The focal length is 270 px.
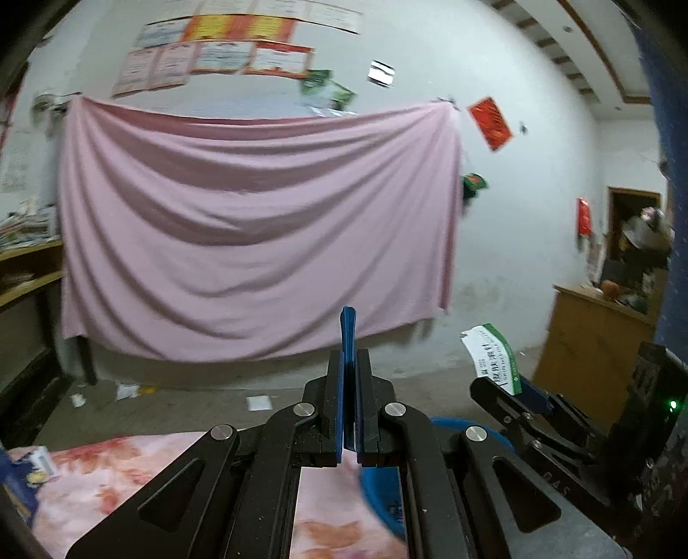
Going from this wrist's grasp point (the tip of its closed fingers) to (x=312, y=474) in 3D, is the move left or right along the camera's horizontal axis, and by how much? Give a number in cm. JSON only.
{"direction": "left", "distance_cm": 3.9}

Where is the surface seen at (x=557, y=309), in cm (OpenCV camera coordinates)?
(66.5, 6.0, 62.9)

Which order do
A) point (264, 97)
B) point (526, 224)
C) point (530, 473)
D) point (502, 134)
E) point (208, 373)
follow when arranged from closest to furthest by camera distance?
point (530, 473), point (264, 97), point (208, 373), point (502, 134), point (526, 224)

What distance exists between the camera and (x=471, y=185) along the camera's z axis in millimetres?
1123

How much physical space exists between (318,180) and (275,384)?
0.92 m

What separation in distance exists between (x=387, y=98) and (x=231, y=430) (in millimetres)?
1346

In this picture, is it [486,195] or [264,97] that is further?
[486,195]

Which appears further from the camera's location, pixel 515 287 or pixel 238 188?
pixel 515 287

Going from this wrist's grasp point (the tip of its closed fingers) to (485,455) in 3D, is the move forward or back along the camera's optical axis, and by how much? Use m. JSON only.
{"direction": "back", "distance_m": 0.078}

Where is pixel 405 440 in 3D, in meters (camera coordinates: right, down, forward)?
(0.017, 0.042, 0.063)

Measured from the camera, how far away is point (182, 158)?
0.74 m

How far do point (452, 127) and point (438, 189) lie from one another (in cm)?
37.0

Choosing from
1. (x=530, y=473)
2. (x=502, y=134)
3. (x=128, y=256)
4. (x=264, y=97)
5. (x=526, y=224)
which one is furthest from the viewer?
(x=526, y=224)

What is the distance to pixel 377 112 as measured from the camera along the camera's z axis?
977mm

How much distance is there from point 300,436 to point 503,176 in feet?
5.79

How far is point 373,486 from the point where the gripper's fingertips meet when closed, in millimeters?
292

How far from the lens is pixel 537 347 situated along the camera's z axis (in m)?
1.88

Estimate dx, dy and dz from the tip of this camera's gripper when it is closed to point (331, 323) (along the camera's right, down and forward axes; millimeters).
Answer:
(-56, 102, 955)

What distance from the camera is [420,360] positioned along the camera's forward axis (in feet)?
4.65

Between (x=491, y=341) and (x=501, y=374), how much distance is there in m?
0.03

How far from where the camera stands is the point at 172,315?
2.727ft

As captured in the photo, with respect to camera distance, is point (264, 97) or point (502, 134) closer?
point (264, 97)

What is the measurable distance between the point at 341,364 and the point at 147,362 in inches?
48.93

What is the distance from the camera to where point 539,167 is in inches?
56.21

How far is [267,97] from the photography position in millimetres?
837

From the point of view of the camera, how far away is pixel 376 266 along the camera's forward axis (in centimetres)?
110.3

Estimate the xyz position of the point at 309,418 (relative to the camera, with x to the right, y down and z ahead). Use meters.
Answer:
(-0.011, 0.038, 0.072)
